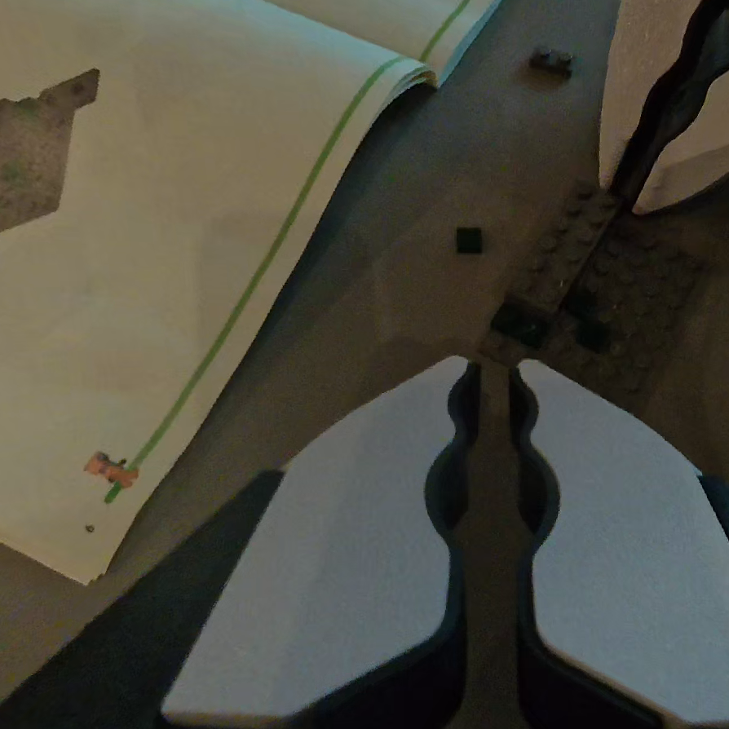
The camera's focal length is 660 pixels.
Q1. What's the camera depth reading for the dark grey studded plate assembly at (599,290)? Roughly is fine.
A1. roughly 20 cm

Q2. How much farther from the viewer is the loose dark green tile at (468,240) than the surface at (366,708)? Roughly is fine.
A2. roughly 14 cm

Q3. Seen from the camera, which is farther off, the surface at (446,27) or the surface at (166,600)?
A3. the surface at (446,27)

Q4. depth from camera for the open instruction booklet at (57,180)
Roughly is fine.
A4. roughly 22 cm

